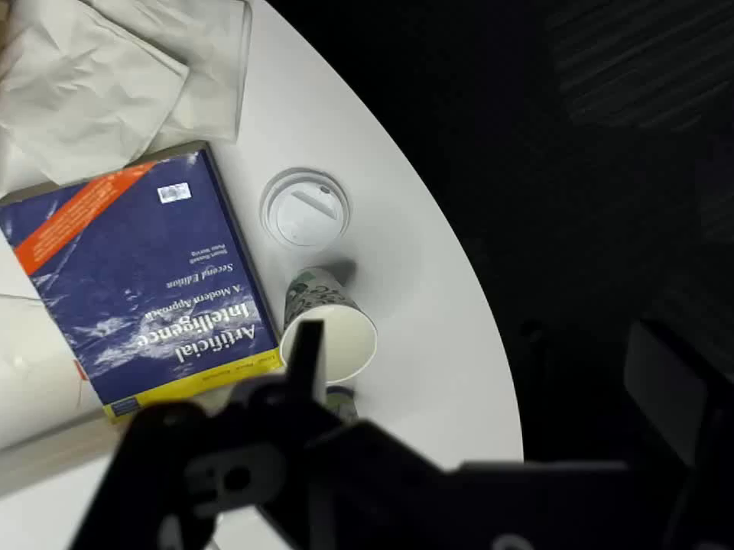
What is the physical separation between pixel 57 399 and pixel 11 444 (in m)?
0.074

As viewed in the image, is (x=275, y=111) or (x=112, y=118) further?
(x=275, y=111)

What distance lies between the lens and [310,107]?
537mm

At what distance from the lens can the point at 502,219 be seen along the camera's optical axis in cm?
158.8

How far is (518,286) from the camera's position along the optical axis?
1684 mm

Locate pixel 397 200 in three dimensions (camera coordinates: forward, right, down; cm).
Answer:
(60.0, 3.2, -8.0)

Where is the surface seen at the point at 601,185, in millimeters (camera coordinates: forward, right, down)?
(1600, 669, -257)

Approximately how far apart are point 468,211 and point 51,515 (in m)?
1.254

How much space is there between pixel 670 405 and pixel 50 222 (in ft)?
1.657

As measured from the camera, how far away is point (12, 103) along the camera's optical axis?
0.459 m

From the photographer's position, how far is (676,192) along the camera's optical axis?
1.656m

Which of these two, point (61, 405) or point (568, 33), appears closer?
point (61, 405)

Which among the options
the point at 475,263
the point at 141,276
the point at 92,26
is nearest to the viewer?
the point at 92,26

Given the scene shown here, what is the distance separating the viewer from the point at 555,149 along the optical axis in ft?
5.028

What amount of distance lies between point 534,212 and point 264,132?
1205 millimetres

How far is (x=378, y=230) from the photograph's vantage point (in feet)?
2.003

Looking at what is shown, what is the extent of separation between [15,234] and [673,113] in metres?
1.623

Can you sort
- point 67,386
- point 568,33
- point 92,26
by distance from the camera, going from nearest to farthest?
1. point 92,26
2. point 67,386
3. point 568,33

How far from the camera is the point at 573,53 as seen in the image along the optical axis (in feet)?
4.712

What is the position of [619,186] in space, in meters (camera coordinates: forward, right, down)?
(1.613, 0.727, -0.254)

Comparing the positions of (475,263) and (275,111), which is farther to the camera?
(475,263)

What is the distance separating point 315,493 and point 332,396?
1.887 feet

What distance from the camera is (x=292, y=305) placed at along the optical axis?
0.541 metres
